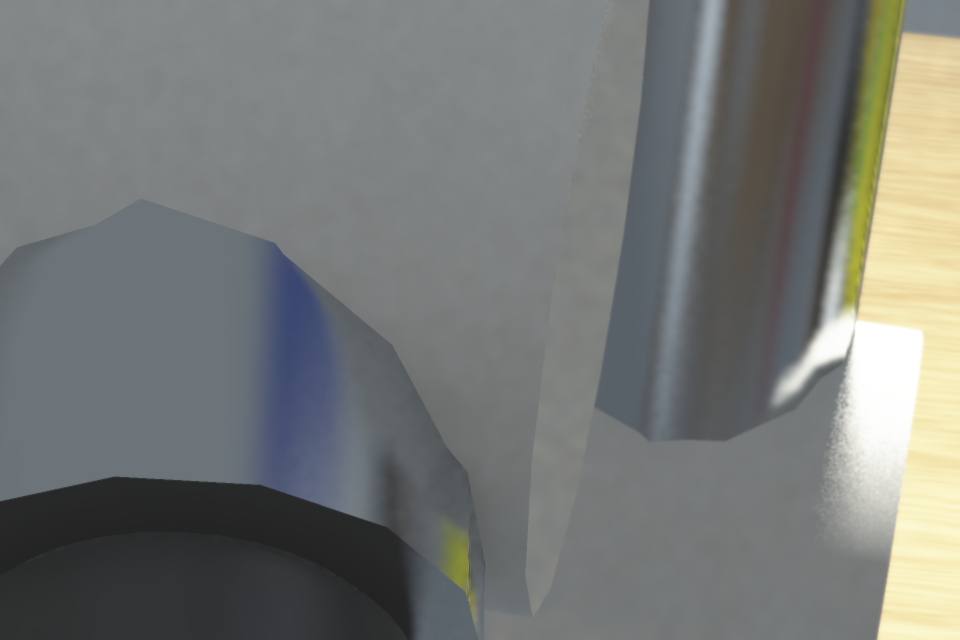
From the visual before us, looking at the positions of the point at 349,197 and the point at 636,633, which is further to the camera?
the point at 636,633

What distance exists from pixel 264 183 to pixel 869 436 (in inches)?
12.98

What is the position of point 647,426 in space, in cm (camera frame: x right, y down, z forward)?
(3.7, 2.3, 68.2)

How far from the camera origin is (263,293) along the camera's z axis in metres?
0.369

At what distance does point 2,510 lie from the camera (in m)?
0.356

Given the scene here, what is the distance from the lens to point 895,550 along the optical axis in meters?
0.962

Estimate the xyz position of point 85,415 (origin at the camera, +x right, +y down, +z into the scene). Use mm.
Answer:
(-45, 11, 358)

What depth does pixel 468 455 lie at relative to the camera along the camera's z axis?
0.378 m

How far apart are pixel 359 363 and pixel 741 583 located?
0.323 meters

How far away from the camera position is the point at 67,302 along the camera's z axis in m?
0.370

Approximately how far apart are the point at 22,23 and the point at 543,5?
6.3 cm

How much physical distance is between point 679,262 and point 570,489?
231 mm

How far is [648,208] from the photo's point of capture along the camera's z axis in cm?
66.6

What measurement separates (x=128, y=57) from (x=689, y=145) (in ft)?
0.956

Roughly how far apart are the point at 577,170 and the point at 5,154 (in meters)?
0.069

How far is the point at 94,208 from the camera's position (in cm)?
37.6

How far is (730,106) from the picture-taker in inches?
25.69

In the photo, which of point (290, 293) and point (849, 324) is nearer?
point (290, 293)

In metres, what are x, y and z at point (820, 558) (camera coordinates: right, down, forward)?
(0.074, 0.052, 0.676)

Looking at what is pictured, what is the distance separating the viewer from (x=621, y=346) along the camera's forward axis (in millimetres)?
679
